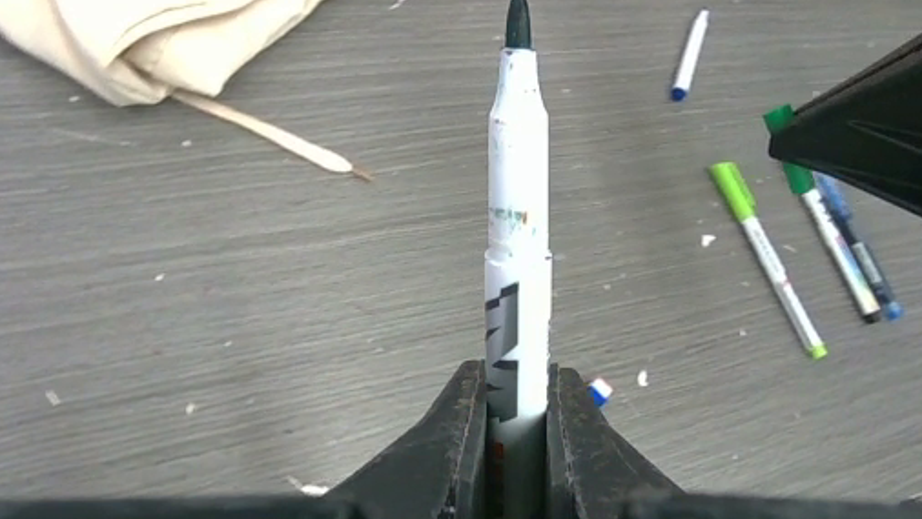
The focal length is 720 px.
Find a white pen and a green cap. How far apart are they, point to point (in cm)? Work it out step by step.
White pen: at (518, 263), depth ≈ 10.0 cm
Green cap: at (726, 175), depth ≈ 46.6 cm
Gap across the image ≈ 15.4 cm
Depth gap = 46.6 - 10.0 = 36.6 cm
Total distance = sqrt(gap across the image^2 + depth gap^2) = sqrt(15.4^2 + 36.6^2) = 39.7 cm
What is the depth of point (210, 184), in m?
0.361
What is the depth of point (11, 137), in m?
0.336
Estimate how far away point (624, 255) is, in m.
0.433
